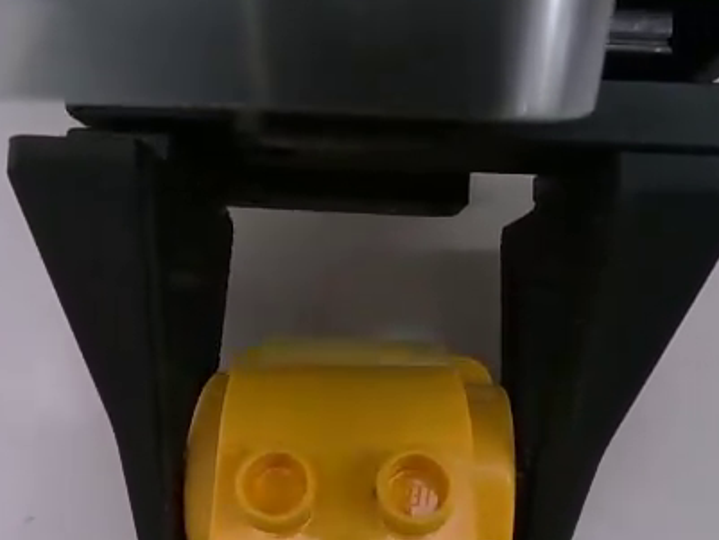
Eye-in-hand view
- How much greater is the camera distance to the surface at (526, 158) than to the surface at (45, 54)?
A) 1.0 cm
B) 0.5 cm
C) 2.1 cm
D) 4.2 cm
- D
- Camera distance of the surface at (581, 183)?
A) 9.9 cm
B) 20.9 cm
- A
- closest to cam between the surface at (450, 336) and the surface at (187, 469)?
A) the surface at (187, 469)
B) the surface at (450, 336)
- A
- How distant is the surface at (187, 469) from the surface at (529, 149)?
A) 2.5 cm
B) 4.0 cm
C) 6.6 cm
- C
